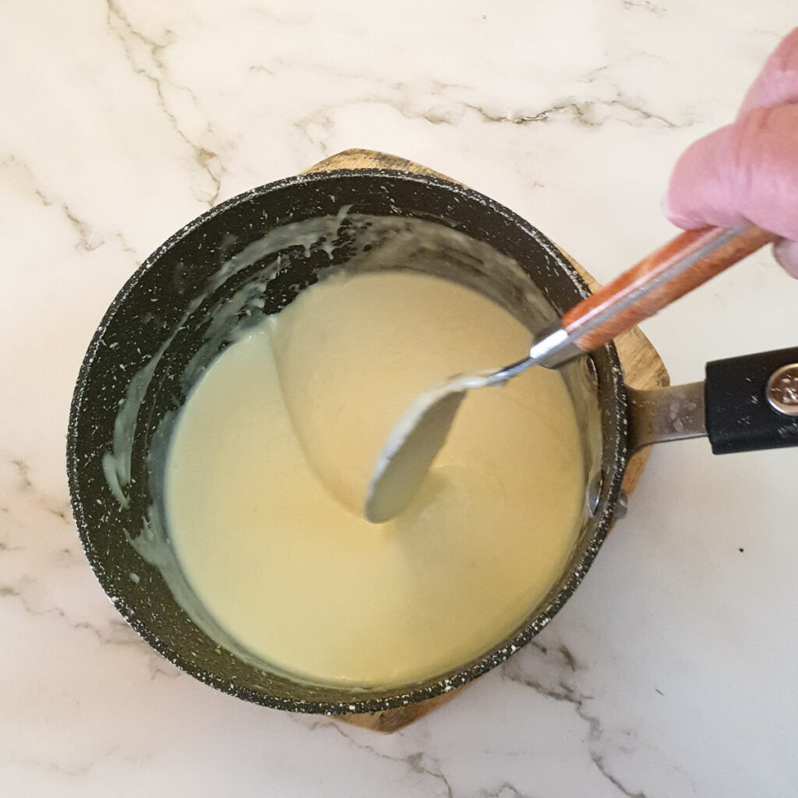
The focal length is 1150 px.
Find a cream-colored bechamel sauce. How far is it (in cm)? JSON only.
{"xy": [322, 463], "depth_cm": 43.3}
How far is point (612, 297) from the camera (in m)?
0.30
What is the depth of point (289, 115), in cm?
46.3
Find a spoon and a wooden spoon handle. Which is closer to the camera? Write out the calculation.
Spoon: pixel (556, 350), depth ≈ 32.7 cm
Wooden spoon handle: pixel (660, 281), depth ≈ 29.3 cm
Comparison: 29.3 < 32.7
Closer to the camera: wooden spoon handle
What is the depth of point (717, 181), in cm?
28.9
